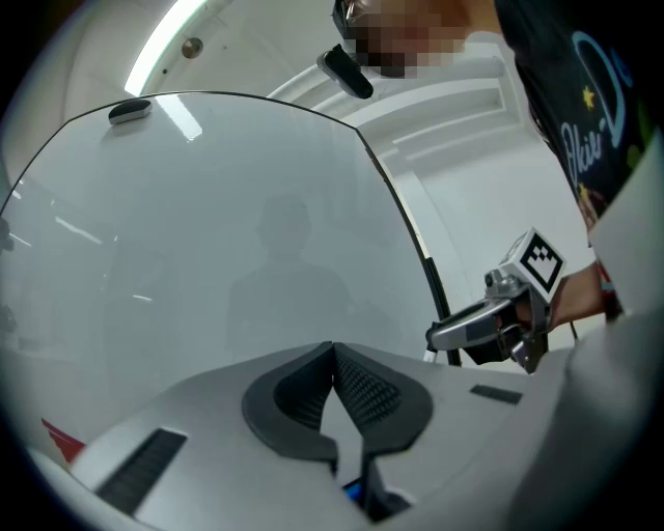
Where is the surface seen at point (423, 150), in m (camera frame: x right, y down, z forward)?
(0.500, -0.627, 0.667)

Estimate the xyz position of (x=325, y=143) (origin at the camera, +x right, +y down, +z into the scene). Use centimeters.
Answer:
(-1.7, -31.4, 34.2)

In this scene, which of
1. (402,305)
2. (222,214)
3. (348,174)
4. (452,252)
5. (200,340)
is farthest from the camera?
(452,252)

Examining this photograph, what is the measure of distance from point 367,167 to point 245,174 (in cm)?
32.3

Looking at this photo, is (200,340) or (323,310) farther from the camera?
(323,310)

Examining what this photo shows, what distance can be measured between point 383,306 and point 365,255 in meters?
0.09

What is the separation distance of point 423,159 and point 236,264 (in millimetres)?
955

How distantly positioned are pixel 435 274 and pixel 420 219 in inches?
14.83

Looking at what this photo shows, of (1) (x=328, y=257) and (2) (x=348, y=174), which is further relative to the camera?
(2) (x=348, y=174)

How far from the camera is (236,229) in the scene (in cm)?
17.2

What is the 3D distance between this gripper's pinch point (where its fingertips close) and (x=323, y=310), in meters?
0.08

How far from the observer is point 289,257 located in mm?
193

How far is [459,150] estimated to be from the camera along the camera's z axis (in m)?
0.58

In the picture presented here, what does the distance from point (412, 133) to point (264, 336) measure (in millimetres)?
1181

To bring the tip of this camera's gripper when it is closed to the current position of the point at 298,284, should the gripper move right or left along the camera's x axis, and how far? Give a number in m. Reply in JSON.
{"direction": "left", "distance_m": 0.049}

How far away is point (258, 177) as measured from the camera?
0.700 feet

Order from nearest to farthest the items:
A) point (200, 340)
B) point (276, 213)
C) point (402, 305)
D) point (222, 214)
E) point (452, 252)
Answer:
1. point (200, 340)
2. point (222, 214)
3. point (276, 213)
4. point (402, 305)
5. point (452, 252)

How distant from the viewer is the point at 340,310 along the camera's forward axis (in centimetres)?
19.7

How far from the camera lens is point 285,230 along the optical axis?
0.20 metres

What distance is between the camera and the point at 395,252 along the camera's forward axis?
0.29 m

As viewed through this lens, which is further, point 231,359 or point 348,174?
point 348,174

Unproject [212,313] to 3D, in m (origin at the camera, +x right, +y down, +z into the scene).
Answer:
(-0.120, 0.048, 0.131)

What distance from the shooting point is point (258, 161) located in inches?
8.90

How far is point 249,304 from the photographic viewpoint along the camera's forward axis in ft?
0.50

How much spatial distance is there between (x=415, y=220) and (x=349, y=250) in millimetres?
514

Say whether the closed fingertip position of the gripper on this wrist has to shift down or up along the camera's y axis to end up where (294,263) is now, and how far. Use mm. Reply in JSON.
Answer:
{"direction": "up", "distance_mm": 55}

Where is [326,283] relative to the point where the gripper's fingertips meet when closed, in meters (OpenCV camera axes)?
(-0.016, -0.030, 0.093)
